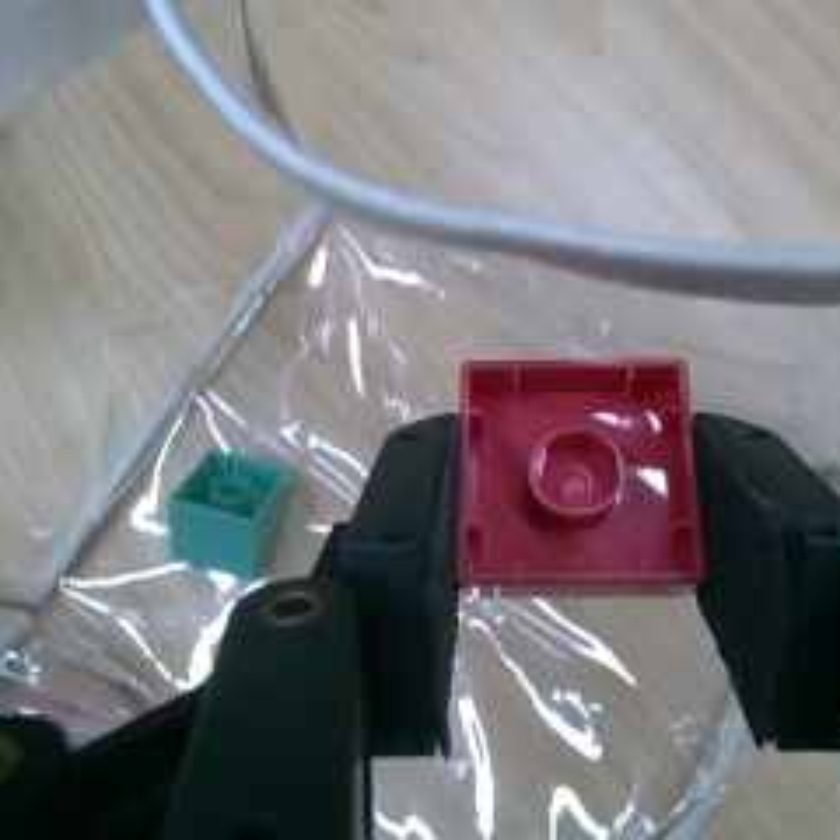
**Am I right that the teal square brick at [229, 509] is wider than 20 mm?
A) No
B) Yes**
B

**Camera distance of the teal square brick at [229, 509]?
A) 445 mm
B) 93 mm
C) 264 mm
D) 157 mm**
C

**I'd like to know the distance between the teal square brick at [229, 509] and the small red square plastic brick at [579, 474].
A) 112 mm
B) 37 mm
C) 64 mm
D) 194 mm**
D

